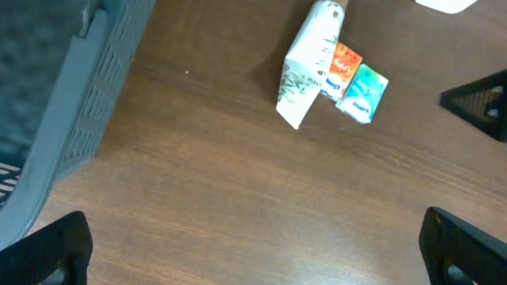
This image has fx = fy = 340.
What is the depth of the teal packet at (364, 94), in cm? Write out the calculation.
Real span ≈ 7.7 cm
Edges: (351, 117), (377, 74)
Apparent span = √((377 − 351)² + (117 − 74)²) = 50 px
Depth = focal length × real span ÷ apparent span = 340 × 7.7 ÷ 50 = 52.4 cm
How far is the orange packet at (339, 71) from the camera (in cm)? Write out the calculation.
Real span ≈ 7.9 cm
Edges: (327, 96), (350, 50)
Apparent span = √((350 − 327)² + (96 − 50)²) = 51 px
Depth = focal length × real span ÷ apparent span = 340 × 7.9 ÷ 51 = 52.7 cm
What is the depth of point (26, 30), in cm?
42.4
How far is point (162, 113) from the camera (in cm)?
45.6
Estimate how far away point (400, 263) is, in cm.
50.0
